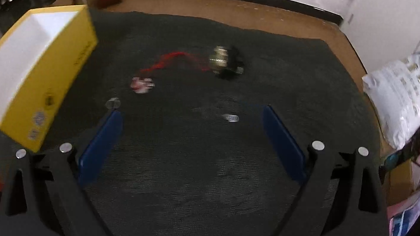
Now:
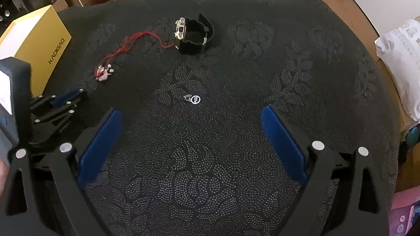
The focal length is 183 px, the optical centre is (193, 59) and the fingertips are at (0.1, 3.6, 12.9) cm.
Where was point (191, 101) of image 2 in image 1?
[230, 119]
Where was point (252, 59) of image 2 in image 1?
[274, 88]
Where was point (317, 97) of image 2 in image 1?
[320, 121]
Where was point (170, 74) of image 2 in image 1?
[208, 94]
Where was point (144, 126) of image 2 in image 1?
[187, 139]
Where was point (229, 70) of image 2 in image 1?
[258, 96]
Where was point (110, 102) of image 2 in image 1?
[151, 114]
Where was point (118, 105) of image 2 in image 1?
[160, 118]
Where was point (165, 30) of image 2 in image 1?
[201, 54]
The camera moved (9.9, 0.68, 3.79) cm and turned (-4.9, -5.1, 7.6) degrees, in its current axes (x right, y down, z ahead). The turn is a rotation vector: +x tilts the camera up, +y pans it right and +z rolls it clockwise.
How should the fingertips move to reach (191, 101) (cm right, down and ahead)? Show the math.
Same point in image 1: (230, 119)
Lens distortion: small
Corrected for the turn = (230, 119) rotated by (4.9, 5.1, -7.6) degrees = (253, 97)
Parallax in x = 253 - 191 = 62 px
Pixels from centre = 253 - 193 = 60 px
Depth = (focal length · move right - pixels from centre · move ahead) / parallax = (183 · 9.9 - 60 · 3.79) / 62 = (1811.7 - 227.4) / 62 = 1584.3 / 62 = 25.6 cm
Right of the camera = (x - centre x) · depth / focal length = (191 - 193) · 25.6 / 183 = -0.3 cm
Down from the camera = (y - centre y) · depth / focal length = (101 - 59) · 25.6 / 183 = 5.9 cm
From the fingertips = (right, down, depth) - fingertips = (-0.3, 5.9, 25.6) - (0.1, 3.6, 12.9) = (-0.4, 2.3, 12.7) cm
Between the fingers? no
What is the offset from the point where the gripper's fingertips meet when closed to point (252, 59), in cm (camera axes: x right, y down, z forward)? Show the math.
Same point in image 1: (274, 88)
Lens distortion: too large to triangulate
Depth ≈ 28.2 cm
Right of the camera ≈ 9.5 cm
Down from the camera ≈ 0.0 cm
From the fingertips = (right, down, depth) - fingertips = (9.5, 0.0, 28.2) - (0.1, 3.6, 12.9) = (9.4, -3.6, 15.3) cm
Between the fingers? no
